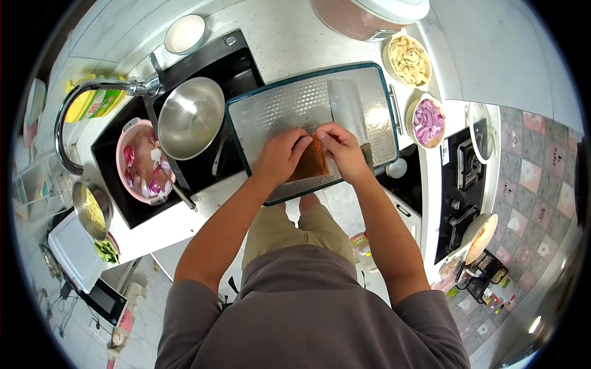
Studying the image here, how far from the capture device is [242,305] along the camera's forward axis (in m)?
0.24

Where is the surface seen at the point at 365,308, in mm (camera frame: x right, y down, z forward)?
(102, 197, 243)

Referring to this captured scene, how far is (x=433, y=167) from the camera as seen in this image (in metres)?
0.57

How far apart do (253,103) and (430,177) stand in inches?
25.22

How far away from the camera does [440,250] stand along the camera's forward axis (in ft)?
3.29

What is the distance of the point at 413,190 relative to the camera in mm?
1199

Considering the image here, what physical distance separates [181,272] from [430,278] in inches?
49.02

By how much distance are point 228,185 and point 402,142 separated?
527mm

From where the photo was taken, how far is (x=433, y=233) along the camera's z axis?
0.70 m

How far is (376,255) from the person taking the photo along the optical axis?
346 millimetres

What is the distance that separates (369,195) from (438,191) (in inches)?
19.95

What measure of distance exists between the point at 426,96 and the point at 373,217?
0.40 m

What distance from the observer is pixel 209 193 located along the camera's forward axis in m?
0.49

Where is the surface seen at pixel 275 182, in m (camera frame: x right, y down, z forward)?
(-0.049, -0.006, 0.354)

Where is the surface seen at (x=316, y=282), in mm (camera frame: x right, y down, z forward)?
(25, 164, 290)

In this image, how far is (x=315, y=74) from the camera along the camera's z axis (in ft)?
1.30

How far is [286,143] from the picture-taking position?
347mm

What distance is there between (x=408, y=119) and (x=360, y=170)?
30.3 centimetres
